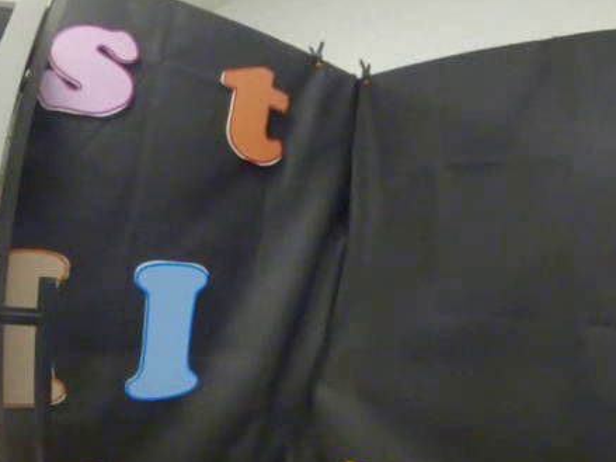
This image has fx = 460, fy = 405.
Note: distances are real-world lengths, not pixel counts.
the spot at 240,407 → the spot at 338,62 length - 114.1 cm.
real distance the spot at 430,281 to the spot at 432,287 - 1.5 cm.
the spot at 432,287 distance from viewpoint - 88.3 cm.
